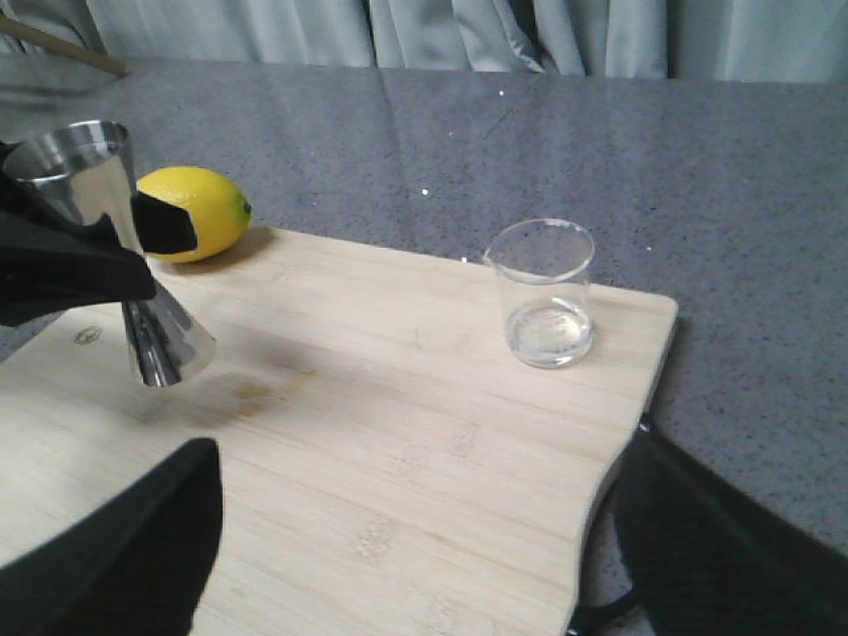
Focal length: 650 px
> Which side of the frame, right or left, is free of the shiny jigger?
right
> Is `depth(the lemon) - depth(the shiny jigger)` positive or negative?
positive
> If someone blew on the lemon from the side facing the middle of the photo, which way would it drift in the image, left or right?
left
